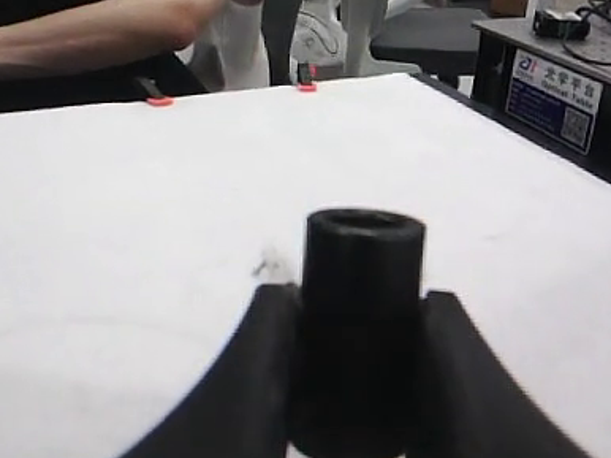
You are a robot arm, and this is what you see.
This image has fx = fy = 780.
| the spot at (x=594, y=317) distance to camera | 424 mm |
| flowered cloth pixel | Not visible |
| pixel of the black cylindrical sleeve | (x=363, y=257) |
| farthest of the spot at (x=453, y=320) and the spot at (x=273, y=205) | The spot at (x=273, y=205) |
